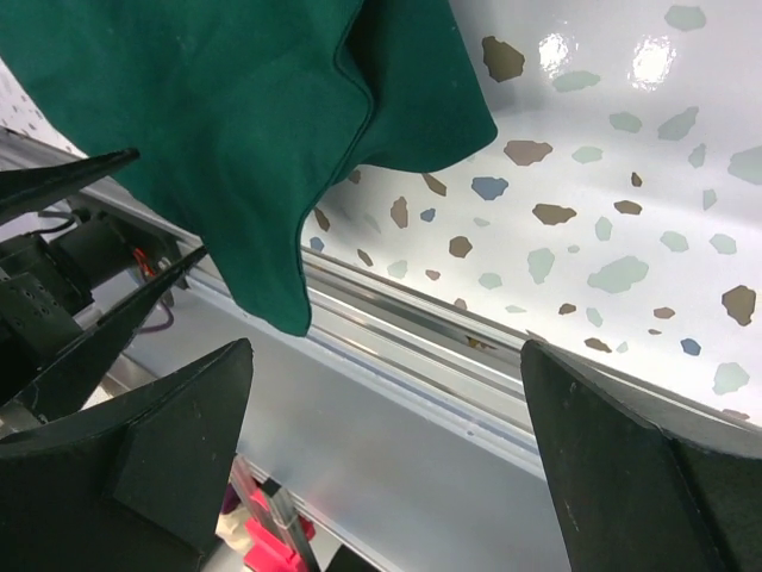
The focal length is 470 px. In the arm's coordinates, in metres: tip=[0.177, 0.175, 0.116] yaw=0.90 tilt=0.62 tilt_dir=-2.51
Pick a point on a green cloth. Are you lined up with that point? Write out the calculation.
Green cloth: pixel (250, 101)
Where the gripper would land if lowered vertically: (522, 203)
Offset right in the picture: about -0.101 m
Offset up in the picture: about 0.045 m
Picture right, in the arm's axes = (cos(yaw), sin(yaw)) = (cos(0.90), sin(0.90)) = (0.622, 0.783)
Picture up, in the arm's axes = (-sin(yaw), cos(yaw)) = (-0.783, 0.622)
Move = offset right * picture right + offset up * picture up = -0.101 * (0.622, 0.783) + 0.045 * (-0.783, 0.622) = (-0.098, -0.051) m
Goal = tip + move = (0.177, 0.175) + (-0.098, -0.051) = (0.079, 0.124) m
Length of the move = sqrt((-0.098)^2 + (-0.051)^2) = 0.110 m
Lined up (within 0.02 m)? 0.110 >= 0.02, so no
